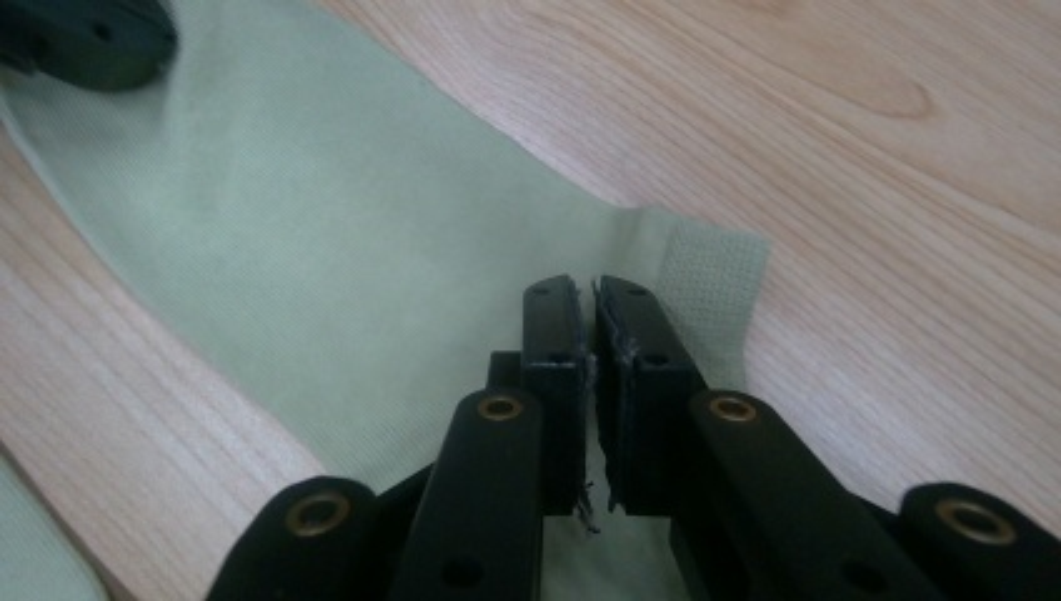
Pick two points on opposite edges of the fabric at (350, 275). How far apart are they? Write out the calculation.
Actual span ≈ 7.9 cm
Edges: (278, 414), (443, 97)
Span in pixels = √((443 - 278)² + (414 - 97)²) = 357 px
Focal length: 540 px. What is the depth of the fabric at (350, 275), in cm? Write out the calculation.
Depth = focal length · actual span / span in pixels = 540 · 7.9 / 357 = 11.9 cm
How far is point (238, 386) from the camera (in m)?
0.111
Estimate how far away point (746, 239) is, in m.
0.118
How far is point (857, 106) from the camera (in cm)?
12.9
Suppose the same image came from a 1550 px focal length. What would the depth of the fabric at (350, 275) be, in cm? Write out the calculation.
Depth = focal length · actual span / span in pixels = 1550 · 7.9 / 357 = 34.3 cm
